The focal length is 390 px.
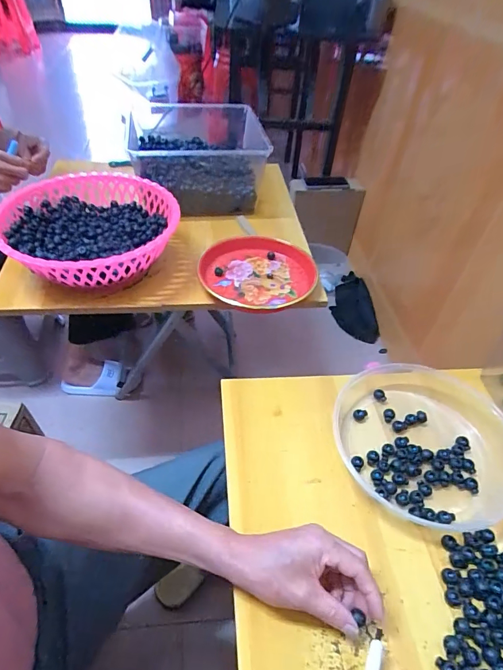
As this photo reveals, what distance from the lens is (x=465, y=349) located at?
1291mm

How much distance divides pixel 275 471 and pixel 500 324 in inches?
41.25

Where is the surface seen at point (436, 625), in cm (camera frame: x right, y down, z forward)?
(18.3, 28.8, 36.4)

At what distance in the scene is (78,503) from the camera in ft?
1.15

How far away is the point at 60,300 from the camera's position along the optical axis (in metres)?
0.68

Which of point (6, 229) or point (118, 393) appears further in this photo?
point (118, 393)

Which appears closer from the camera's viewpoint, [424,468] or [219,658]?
[424,468]

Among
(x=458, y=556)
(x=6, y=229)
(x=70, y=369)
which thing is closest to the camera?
(x=458, y=556)

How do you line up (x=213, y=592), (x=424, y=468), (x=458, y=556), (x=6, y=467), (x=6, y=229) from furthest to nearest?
(x=213, y=592), (x=6, y=229), (x=424, y=468), (x=458, y=556), (x=6, y=467)

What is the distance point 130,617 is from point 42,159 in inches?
37.37

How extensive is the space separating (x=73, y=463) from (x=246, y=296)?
16.83 inches

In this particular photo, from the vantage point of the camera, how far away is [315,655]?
341 mm

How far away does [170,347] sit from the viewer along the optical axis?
1.10m

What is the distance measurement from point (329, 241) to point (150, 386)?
0.99m

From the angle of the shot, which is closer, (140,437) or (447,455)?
(447,455)

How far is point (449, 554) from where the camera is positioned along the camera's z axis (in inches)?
16.06

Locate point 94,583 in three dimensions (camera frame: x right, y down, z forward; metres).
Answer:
(-0.206, 0.326, 0.478)

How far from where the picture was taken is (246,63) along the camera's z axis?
2006 mm

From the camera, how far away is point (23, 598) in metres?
0.34

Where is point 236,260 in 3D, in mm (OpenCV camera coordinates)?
(-30, -145, 779)

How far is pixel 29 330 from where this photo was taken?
1.09 meters

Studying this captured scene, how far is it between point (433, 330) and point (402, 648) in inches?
46.57

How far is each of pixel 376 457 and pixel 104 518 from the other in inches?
12.84
